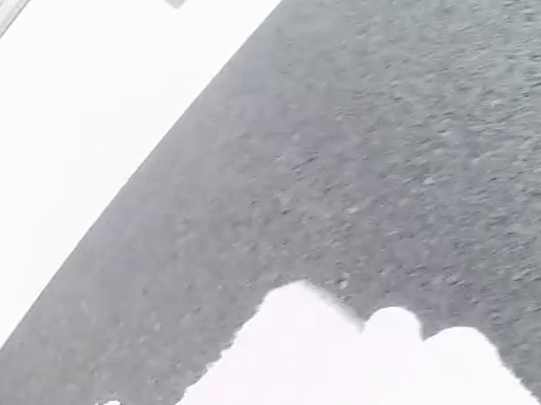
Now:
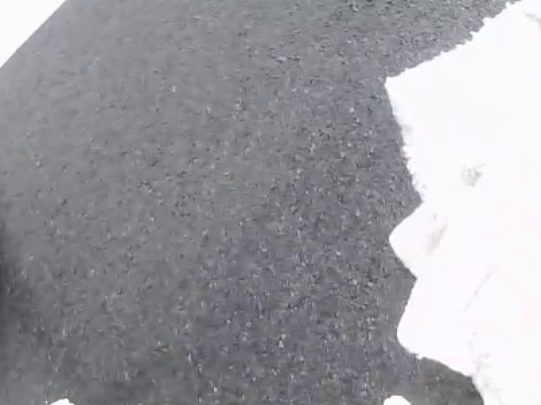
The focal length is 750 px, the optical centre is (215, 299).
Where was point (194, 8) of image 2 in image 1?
[106, 333]
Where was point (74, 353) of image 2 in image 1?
out of view
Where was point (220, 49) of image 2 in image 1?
[120, 379]
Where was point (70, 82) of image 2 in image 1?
out of view
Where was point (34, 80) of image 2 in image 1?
out of view
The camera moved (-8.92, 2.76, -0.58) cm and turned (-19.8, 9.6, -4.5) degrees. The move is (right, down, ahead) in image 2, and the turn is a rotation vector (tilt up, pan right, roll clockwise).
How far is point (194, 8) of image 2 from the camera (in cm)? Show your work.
Match in image 1: (106, 333)
Lens distortion: too large to triangulate
Estimated depth ≈ 30.6 cm
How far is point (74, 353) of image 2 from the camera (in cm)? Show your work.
Match in image 1: out of view, so can't triangulate
Estimated depth ≈ 29.9 cm
